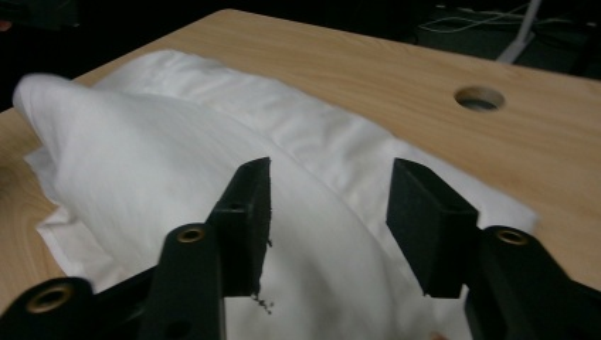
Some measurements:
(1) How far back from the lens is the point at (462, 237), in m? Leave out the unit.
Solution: 0.071
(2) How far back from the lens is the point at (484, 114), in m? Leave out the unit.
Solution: 0.314
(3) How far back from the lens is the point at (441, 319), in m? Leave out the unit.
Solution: 0.181
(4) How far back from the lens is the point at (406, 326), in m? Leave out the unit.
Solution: 0.180
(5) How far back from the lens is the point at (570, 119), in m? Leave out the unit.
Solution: 0.293
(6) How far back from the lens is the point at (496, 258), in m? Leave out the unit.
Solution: 0.060
